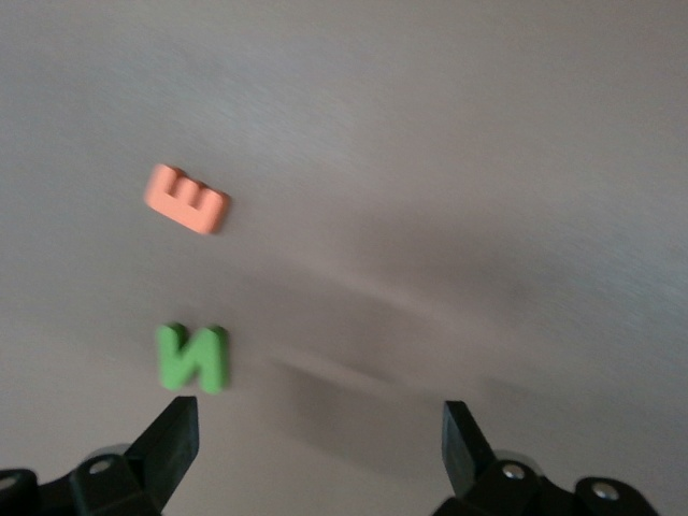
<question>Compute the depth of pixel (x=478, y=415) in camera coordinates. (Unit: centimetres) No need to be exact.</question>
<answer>19 cm</answer>
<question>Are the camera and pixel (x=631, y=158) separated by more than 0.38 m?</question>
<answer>Nope</answer>
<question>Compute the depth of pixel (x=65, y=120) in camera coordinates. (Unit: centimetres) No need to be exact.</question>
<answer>19 cm</answer>
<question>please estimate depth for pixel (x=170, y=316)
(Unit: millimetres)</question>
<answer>200 mm</answer>
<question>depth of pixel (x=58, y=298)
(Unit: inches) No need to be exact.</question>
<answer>8 in</answer>
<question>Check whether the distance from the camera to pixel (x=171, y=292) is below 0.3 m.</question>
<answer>Yep</answer>
